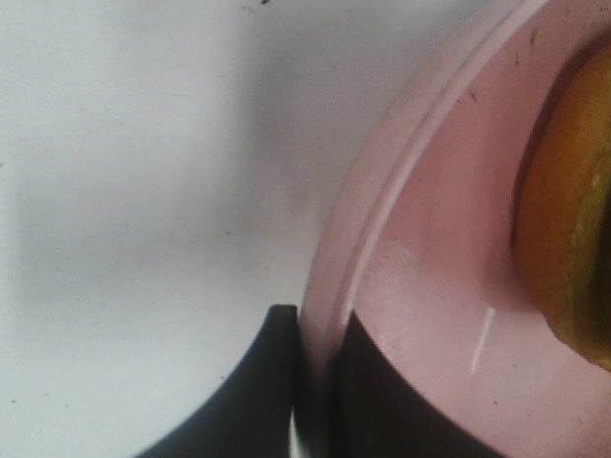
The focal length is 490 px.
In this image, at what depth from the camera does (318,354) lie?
3.81 inches

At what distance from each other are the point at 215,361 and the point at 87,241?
56 millimetres

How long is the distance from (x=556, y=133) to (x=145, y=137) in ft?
0.34

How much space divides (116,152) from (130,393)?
0.247ft

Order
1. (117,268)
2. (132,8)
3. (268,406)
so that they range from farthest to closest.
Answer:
(117,268)
(132,8)
(268,406)

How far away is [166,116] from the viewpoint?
131 mm

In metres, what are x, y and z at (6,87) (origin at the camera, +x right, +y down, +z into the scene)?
(-0.071, -0.034, 0.117)

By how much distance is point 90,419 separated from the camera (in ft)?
0.51

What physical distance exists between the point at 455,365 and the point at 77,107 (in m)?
0.12

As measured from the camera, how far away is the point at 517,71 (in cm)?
11.4

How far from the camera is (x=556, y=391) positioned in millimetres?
153

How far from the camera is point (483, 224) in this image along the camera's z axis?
12.6cm

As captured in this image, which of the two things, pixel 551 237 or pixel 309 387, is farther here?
pixel 551 237

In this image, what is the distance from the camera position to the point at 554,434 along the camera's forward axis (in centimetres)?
15.6

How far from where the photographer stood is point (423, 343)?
127mm

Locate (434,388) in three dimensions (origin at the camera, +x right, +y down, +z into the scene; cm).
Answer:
(3.4, 4.2, 13.2)

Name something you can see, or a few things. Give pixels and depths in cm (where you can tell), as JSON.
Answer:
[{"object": "burger", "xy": [568, 211], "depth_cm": 11.9}, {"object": "pink plate", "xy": [387, 190]}]

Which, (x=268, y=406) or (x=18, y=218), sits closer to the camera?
(x=268, y=406)
